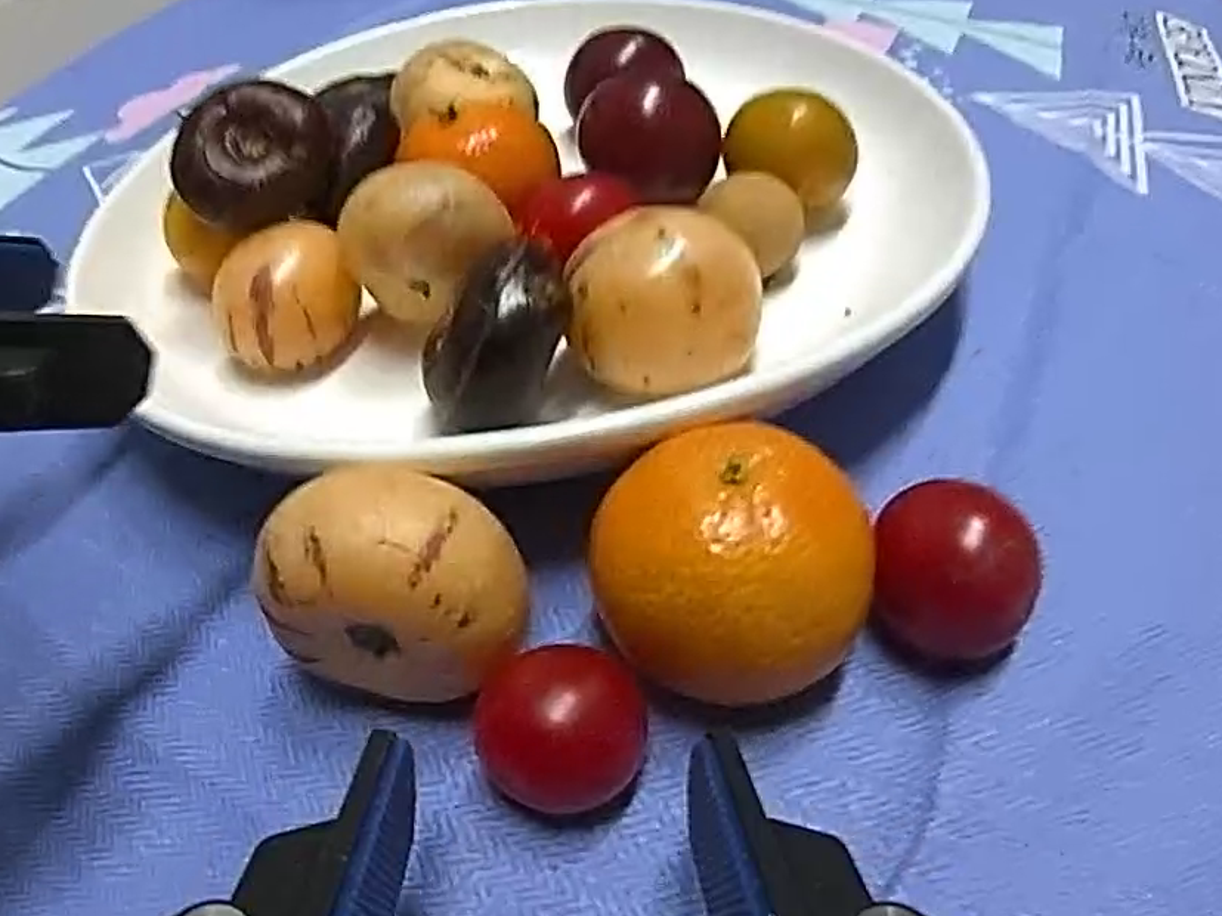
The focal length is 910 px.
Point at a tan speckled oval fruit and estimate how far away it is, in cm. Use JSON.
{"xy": [384, 578], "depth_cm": 13.3}
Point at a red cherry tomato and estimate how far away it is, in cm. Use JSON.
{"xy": [557, 724], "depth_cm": 13.3}
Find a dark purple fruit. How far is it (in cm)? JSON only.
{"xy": [253, 157], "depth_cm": 20.2}
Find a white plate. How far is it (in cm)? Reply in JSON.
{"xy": [860, 284], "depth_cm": 20.9}
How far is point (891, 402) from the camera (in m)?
0.20
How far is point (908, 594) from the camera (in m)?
0.14
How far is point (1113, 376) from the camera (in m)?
0.20
